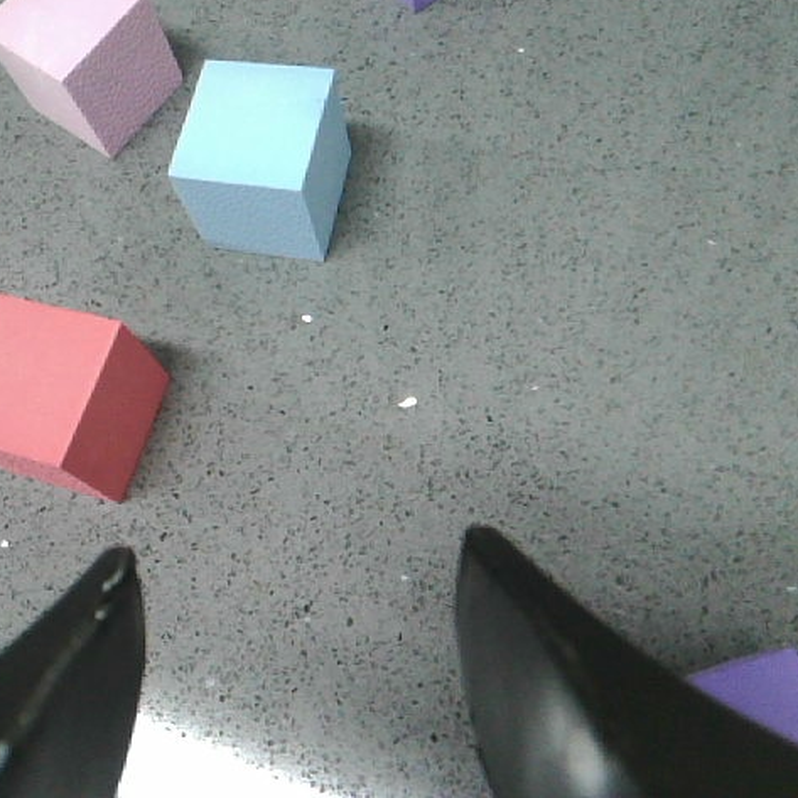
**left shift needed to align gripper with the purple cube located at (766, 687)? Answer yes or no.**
No

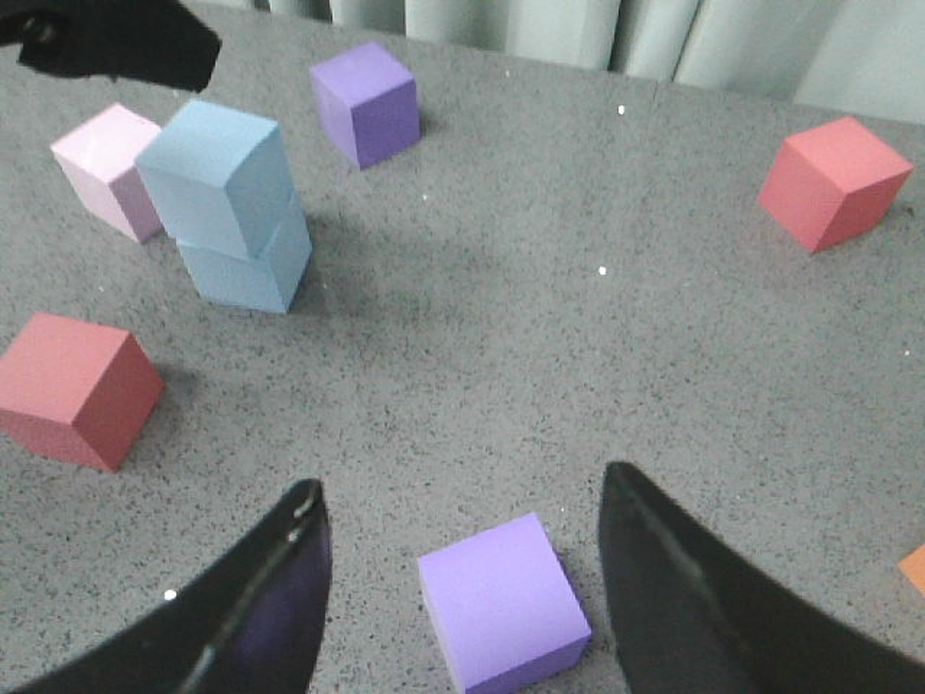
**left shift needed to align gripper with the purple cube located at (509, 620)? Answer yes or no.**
No

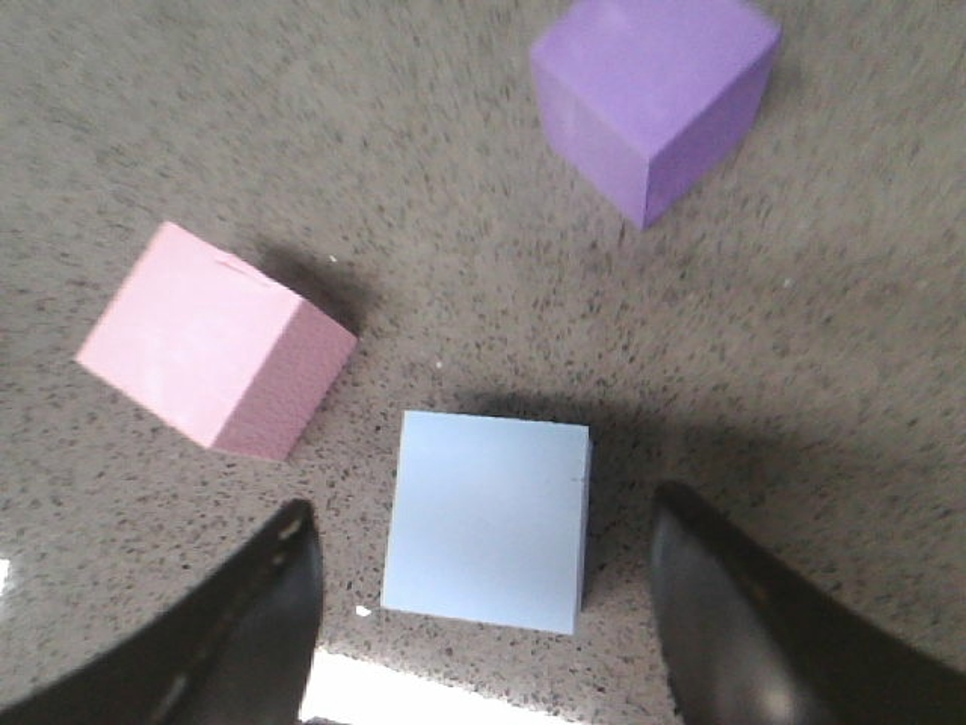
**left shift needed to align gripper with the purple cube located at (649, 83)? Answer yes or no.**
No

